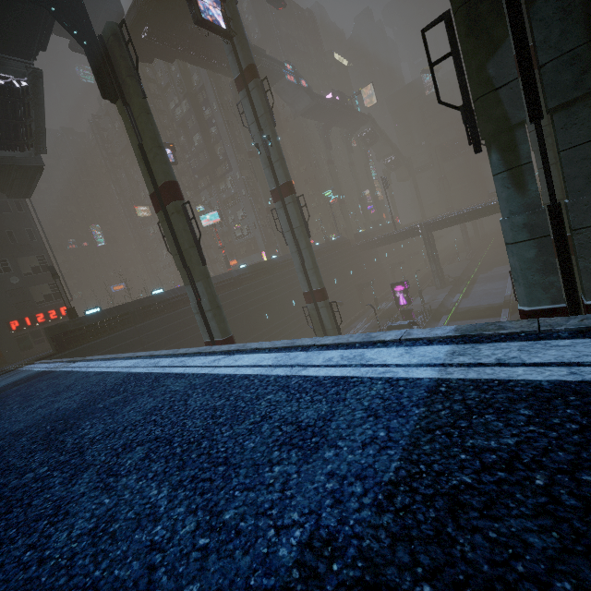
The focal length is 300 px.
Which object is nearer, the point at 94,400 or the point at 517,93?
the point at 94,400

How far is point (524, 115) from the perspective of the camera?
6.67 meters

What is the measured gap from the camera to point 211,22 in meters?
20.4

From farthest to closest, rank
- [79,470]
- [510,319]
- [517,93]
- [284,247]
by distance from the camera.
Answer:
[284,247]
[510,319]
[517,93]
[79,470]

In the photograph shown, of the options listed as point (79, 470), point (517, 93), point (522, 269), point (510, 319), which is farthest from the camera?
point (510, 319)

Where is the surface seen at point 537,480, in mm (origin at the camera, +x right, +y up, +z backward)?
(1081, -825, -1317)

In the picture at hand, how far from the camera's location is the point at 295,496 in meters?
1.66

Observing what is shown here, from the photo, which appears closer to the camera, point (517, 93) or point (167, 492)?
point (167, 492)

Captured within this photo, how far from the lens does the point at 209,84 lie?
164 feet

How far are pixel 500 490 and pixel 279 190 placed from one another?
2471 cm

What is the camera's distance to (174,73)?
52.1 m

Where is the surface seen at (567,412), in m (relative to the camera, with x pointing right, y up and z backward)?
(1.50, -0.65, -1.63)

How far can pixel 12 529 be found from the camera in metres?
2.21

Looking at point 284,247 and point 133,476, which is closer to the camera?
point 133,476

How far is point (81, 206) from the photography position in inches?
3000

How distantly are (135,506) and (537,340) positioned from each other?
3.36 metres

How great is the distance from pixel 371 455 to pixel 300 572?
71cm

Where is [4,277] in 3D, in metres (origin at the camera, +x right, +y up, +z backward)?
(-26.64, 1.65, -27.02)

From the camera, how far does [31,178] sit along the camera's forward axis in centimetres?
2338

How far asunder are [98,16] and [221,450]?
42456mm

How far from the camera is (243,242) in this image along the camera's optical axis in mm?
58500

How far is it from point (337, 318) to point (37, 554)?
48717 millimetres

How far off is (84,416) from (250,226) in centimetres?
5157
